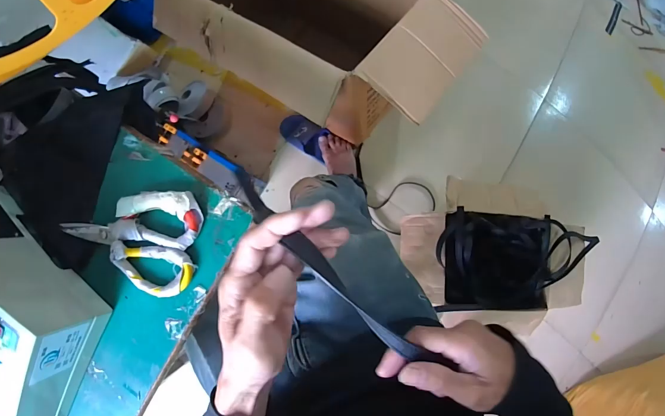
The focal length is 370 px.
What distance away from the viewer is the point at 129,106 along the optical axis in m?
0.40

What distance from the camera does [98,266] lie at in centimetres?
37.5

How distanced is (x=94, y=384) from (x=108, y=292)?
0.14m

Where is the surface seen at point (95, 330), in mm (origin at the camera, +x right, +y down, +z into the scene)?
(-296, 145, 368)

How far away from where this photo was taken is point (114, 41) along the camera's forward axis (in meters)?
0.92

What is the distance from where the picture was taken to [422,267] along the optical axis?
2.505 feet

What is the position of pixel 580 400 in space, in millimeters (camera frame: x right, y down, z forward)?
(831, 571, 860)

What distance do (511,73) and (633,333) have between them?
979 millimetres

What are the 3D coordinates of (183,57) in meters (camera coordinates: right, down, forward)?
(-0.494, -0.540, 1.120)

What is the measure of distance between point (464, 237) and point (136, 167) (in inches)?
24.77

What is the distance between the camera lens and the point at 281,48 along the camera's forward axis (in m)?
0.57

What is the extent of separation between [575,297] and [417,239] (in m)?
0.44

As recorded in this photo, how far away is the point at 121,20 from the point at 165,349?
3.402 feet

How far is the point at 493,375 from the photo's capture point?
22.4 cm

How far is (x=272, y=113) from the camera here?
1.12 m

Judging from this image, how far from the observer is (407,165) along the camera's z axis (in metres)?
1.05

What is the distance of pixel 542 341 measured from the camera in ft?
3.24

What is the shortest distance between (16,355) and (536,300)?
0.98 meters
